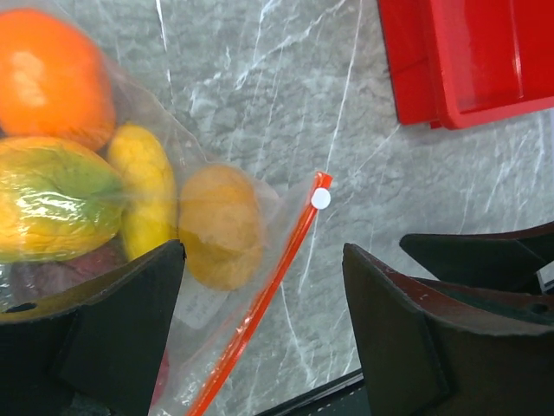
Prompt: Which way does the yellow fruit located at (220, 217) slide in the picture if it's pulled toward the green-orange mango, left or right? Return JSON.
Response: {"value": "left"}

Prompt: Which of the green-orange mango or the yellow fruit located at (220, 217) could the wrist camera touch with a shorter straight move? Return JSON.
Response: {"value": "the green-orange mango"}

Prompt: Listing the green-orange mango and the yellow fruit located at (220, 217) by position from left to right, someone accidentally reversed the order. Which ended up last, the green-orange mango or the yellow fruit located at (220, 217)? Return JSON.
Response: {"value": "the green-orange mango"}

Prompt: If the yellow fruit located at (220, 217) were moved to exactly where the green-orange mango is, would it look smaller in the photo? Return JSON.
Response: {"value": "no"}

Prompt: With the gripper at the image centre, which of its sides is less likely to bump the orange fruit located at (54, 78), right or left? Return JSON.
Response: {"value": "right"}

